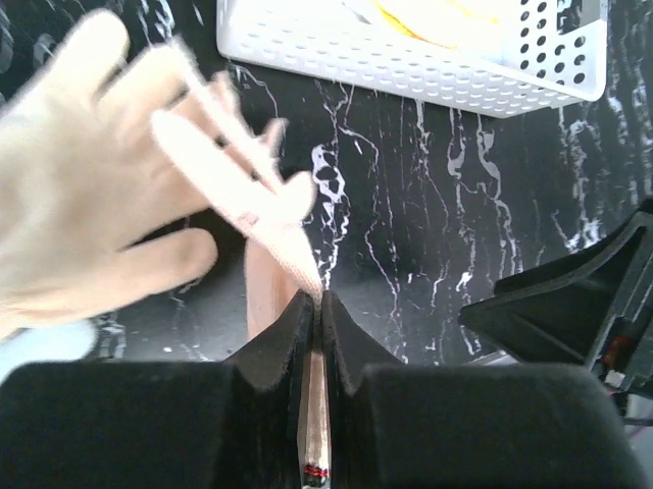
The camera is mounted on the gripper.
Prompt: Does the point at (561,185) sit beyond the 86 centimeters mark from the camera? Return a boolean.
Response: false

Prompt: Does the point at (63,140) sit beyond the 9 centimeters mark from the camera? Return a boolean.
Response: true

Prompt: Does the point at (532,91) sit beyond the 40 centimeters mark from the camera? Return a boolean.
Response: false

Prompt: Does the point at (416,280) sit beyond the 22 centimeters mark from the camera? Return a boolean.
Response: true

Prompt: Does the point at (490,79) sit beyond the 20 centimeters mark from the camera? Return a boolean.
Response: true

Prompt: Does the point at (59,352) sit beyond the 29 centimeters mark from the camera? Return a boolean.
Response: false

